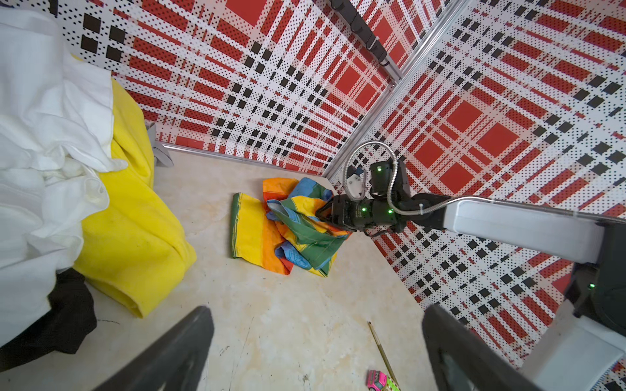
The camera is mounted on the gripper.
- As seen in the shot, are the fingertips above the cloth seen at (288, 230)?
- no
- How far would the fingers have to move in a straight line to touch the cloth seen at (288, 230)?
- approx. 16.0 in
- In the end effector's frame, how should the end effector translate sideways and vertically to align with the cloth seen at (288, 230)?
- left by 2.2 in and down by 8.0 in
